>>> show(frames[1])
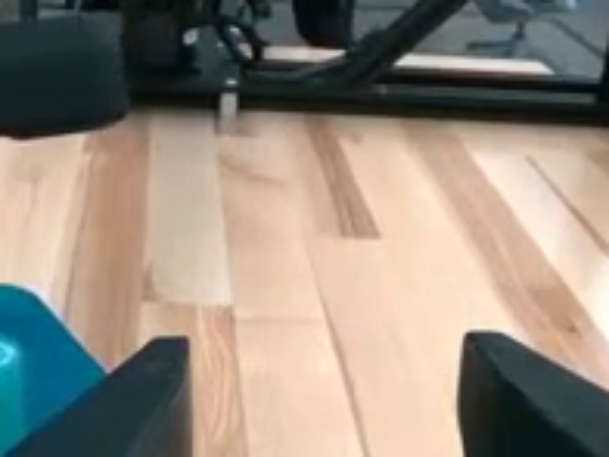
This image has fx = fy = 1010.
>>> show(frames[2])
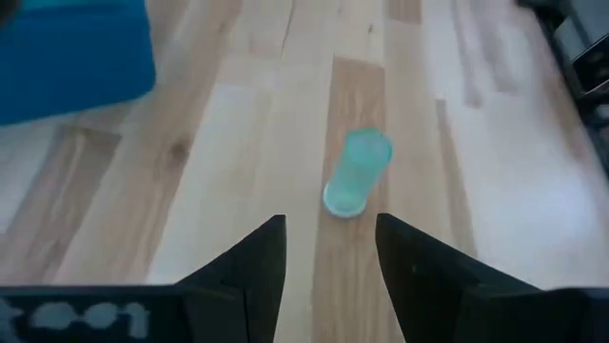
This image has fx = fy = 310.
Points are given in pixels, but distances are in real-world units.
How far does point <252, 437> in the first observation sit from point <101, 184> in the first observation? 252 millimetres
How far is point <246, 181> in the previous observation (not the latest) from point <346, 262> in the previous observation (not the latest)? 114 millimetres
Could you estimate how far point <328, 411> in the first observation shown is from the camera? 408 millimetres
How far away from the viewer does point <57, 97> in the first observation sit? 232 millimetres
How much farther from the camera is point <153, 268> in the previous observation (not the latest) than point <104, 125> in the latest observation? 311 millimetres
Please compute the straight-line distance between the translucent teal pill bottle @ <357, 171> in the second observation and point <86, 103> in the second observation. 177 millimetres
